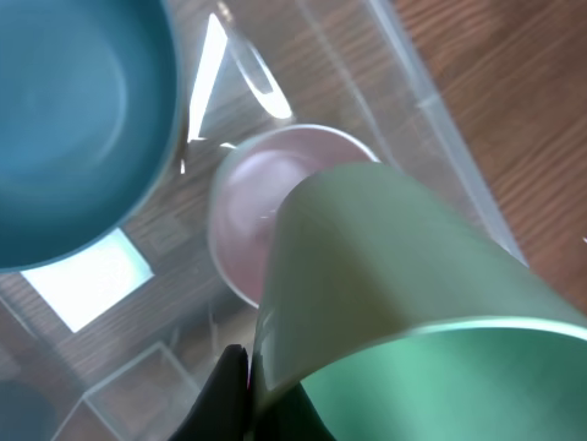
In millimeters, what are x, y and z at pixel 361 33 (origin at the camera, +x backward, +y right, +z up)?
(-275, 46, 127)

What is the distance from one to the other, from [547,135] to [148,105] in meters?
0.291

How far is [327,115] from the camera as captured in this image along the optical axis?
0.918 ft

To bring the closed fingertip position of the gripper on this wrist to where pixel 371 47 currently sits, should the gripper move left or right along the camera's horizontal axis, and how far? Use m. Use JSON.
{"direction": "right", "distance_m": 0.062}

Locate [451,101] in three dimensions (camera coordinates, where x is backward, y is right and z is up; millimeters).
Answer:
(-297, 113, 86)

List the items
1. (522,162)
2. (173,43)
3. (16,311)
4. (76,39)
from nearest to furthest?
(173,43), (76,39), (16,311), (522,162)

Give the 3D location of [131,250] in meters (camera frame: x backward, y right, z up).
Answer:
(-0.265, -0.112, -0.021)

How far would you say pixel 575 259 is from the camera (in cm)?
34.3

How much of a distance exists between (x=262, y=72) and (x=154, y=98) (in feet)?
0.283

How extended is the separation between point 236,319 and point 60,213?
0.469 ft

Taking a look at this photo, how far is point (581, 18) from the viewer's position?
0.306 metres

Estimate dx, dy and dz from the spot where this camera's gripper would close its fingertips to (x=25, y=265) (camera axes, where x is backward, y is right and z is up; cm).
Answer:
(-7.0, -10.9, 1.4)

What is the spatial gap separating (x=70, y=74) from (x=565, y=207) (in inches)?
14.48

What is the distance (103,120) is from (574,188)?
13.75 inches

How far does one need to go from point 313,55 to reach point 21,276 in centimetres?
24.8

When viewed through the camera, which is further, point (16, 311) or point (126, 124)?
point (16, 311)

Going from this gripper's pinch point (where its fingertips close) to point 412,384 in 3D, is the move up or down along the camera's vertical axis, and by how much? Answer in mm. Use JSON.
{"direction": "down", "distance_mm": 19}

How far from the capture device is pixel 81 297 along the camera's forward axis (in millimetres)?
262

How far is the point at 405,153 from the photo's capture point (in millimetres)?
296

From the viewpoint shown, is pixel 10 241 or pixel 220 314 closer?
pixel 10 241

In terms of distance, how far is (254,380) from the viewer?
77mm

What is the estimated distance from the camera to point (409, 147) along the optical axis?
0.296 m

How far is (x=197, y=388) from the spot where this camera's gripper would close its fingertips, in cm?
23.0

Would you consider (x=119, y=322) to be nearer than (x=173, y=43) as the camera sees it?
No

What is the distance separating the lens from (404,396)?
0.132m

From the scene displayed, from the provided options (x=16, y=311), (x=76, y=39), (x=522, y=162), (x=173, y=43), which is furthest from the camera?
(x=522, y=162)

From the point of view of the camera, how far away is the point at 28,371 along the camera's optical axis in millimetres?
266
